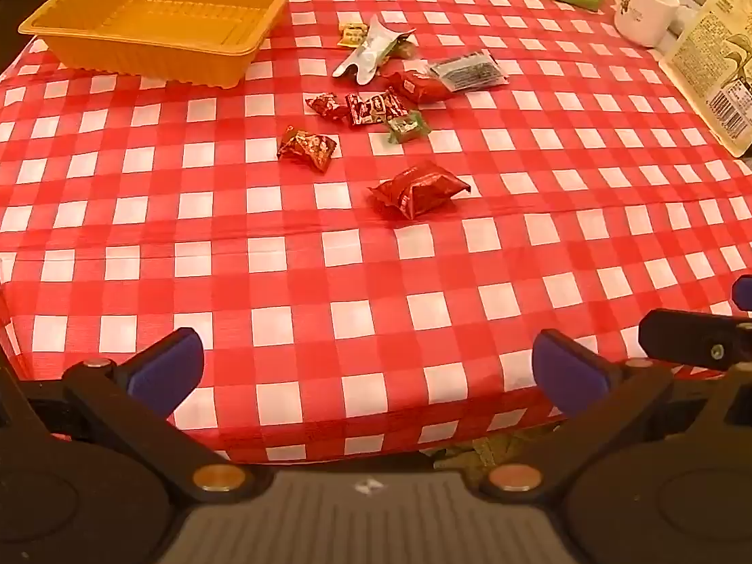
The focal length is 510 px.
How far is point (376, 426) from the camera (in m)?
0.315
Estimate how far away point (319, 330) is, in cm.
33.4
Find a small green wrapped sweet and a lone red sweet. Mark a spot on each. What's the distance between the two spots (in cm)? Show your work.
Small green wrapped sweet: pixel (407, 128), depth ≈ 44.3 cm
Lone red sweet: pixel (307, 148), depth ≈ 41.2 cm
Difference in the image plane ≈ 8.7 cm
Depth difference = 44.3 - 41.2 = 3.1 cm
Straight-line distance = √(difference in the image plane² + depth difference²) = √(8.7² + 3.1²) = 9.2 cm
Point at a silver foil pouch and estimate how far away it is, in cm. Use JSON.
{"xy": [371, 52], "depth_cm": 49.4}
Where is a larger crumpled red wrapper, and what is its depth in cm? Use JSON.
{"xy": [419, 191], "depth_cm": 38.2}
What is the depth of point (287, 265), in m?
0.359
